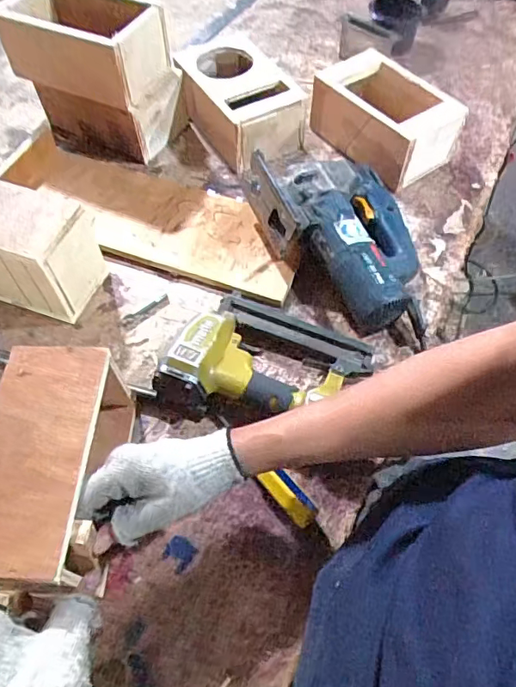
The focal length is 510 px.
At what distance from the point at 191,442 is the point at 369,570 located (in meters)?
0.177

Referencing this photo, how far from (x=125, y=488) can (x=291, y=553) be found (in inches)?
6.85

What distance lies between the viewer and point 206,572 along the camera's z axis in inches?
18.78

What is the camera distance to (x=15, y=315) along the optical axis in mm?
621

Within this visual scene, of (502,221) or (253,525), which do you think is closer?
(253,525)

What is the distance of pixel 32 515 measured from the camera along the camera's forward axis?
0.391 metres

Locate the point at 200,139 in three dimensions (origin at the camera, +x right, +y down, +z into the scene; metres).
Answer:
(-0.089, -0.319, 0.804)

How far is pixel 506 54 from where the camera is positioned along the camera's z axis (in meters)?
0.877

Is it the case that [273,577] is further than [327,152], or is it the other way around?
[327,152]

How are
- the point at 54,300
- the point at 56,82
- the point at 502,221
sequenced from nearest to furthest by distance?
the point at 54,300, the point at 56,82, the point at 502,221

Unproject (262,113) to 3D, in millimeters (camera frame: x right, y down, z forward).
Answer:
(7, -313, 699)

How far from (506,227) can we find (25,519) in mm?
1554

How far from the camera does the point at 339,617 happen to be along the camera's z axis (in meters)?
0.372

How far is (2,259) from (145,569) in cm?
35.0

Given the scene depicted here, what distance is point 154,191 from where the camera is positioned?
72.4cm

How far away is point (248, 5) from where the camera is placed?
3.304 feet

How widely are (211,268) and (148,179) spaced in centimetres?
19.5

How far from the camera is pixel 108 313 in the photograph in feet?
2.074

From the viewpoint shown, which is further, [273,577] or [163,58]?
[163,58]

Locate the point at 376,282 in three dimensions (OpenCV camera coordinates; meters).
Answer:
(0.131, -0.068, 0.566)

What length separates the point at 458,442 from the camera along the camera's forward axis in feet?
1.294

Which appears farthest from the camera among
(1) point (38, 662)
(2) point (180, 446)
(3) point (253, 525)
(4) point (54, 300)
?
(4) point (54, 300)

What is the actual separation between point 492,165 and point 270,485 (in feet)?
1.923
